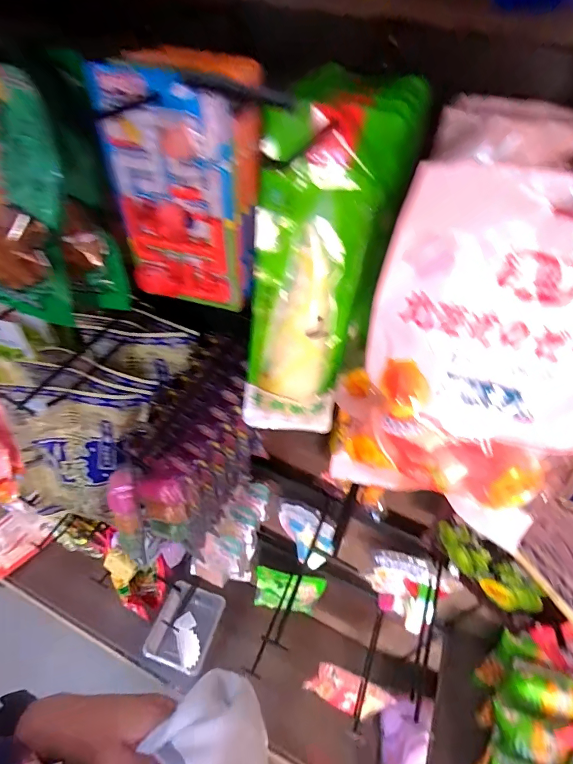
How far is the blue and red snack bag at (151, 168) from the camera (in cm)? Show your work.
Opposite edges: (160, 67), (171, 298)
Physical size ≈ 18.5 cm
Size in the image = √((171 - 160)² + (298 - 67)²) = 231 px
Focal length ≈ 400 px
Depth = focal length × physical size / size in the image = 400 × 18.5 / 231 = 32.0 cm
